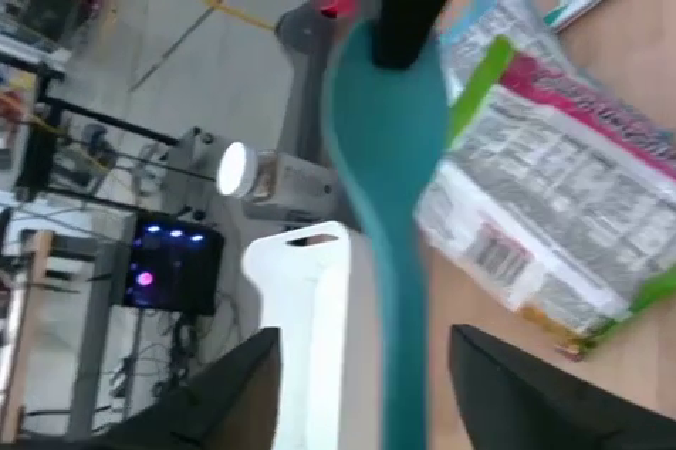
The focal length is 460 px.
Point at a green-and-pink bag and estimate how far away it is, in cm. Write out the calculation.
Location: (585, 186)
Edge pixels: (511, 308), (637, 113)
Apparent span = √((637 − 511)² + (308 − 113)²) = 232 px
Actual span ≈ 11.5 cm
Distance from the camera = focal length × actual span / apparent span = 460 × 11.5 / 232 = 22.8 cm
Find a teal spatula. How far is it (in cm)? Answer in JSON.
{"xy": [385, 213], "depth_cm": 10.5}
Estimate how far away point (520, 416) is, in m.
0.075
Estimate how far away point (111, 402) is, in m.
2.753
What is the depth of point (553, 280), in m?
0.222
